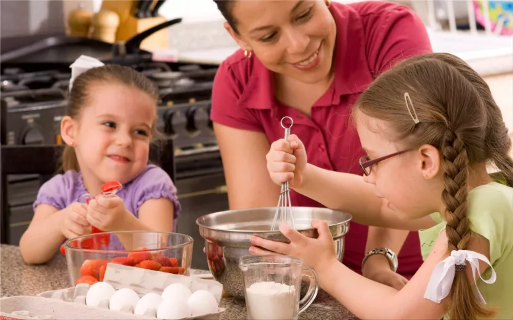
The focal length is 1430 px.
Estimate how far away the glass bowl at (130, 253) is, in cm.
228.4
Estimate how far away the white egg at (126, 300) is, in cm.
215.7
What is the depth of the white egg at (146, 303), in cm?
213.8
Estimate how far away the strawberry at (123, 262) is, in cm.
224.2
